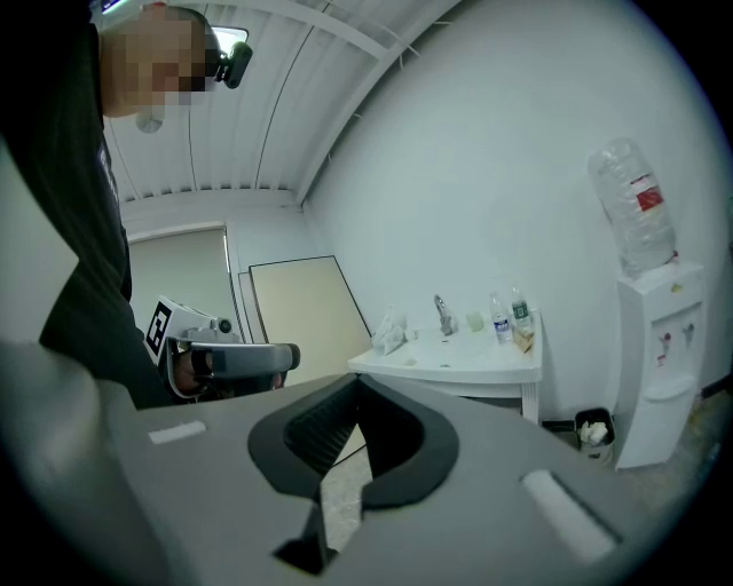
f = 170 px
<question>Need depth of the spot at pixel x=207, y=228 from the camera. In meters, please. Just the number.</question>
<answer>1.512</answer>
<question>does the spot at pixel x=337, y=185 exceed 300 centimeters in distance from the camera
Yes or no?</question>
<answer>No.</answer>
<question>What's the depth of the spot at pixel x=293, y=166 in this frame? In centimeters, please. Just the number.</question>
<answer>170.5</answer>
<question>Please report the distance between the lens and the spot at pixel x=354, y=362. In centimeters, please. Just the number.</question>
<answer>104.7</answer>
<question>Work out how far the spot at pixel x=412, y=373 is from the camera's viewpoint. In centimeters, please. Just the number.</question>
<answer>69.0</answer>
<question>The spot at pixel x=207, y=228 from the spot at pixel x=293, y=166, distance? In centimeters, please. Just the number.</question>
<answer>123.1</answer>
